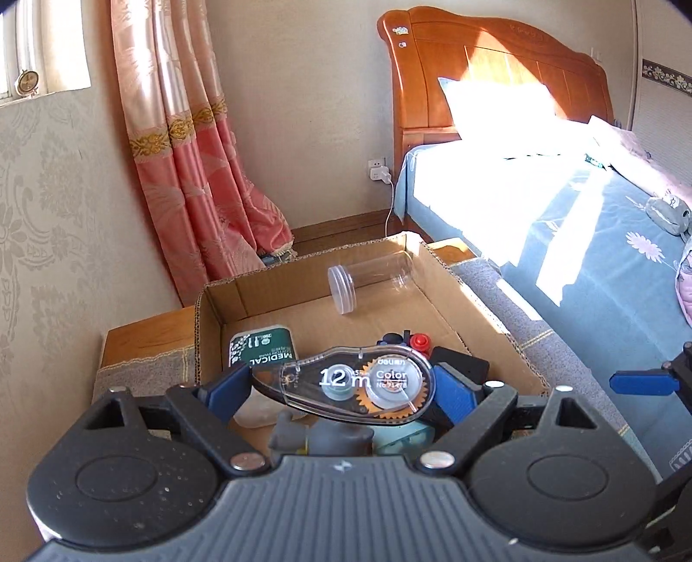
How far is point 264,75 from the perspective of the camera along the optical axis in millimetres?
1019

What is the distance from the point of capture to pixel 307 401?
134 millimetres

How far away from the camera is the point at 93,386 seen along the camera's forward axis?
0.32 meters

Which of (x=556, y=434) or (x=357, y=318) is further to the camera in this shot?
(x=357, y=318)

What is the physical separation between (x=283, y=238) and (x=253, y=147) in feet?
1.34

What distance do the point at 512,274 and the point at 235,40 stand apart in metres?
1.25

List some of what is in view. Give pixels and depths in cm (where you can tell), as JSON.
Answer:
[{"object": "curtain", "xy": [203, 173]}, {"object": "clear correction-tape dispenser", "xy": [346, 383]}, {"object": "bed", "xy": [584, 242], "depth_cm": 63.5}]

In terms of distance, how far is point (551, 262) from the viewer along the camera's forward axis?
654mm

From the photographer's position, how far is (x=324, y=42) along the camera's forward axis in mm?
1002

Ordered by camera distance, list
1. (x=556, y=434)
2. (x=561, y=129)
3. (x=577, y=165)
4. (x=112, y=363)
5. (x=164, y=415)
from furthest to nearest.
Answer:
(x=561, y=129), (x=577, y=165), (x=112, y=363), (x=164, y=415), (x=556, y=434)

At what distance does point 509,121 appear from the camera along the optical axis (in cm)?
112.5

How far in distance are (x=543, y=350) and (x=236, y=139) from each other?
1245mm

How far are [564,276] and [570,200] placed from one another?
0.38 meters

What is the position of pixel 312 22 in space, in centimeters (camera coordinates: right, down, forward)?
(-12.0, -105.5, 93.2)

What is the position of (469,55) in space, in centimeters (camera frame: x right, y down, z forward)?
(55.5, -103.7, 105.2)

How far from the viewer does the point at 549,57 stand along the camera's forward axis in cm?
113.8

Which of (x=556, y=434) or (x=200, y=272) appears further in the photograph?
(x=200, y=272)

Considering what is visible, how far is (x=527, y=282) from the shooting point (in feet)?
2.44
